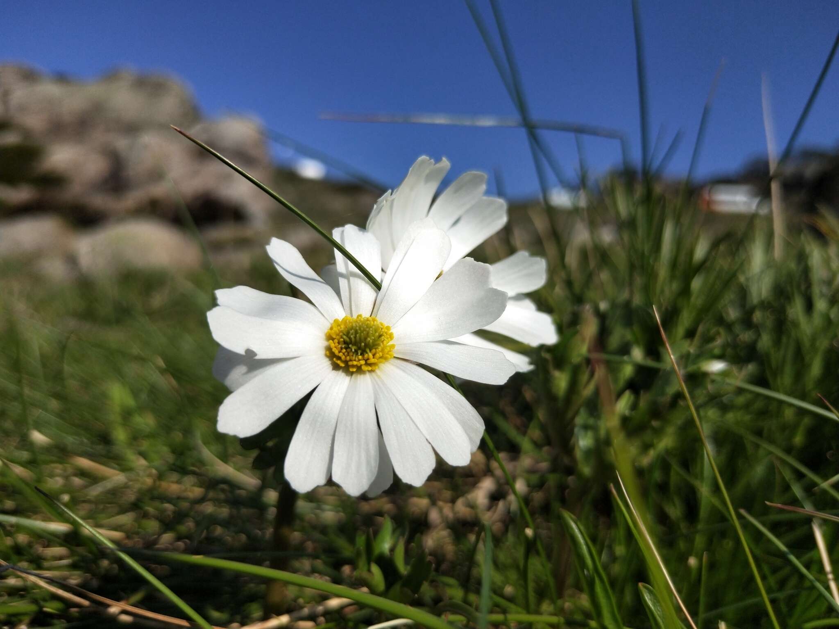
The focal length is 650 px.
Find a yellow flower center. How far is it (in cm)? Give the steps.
Position in the image: (359, 343)
Edges: (326, 340), (393, 345)
Span in pixels = √((393 - 326)² + (345 - 340)²) = 67 px
Physical span ≈ 1.2 cm
Depth = focal length · physical span / span in pixels = 650 · 1.2 / 67 = 11.6 cm
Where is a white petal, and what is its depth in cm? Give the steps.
Position in the image: (316, 434)
Edges: (297, 491), (336, 369)
Span in pixels = √((336 - 297)² + (491 - 369)²) = 128 px
Physical span ≈ 2.1 cm
Depth = focal length · physical span / span in pixels = 650 · 2.1 / 128 = 10.7 cm
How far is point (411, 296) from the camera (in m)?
0.12
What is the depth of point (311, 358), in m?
0.12
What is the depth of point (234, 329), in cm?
10.6
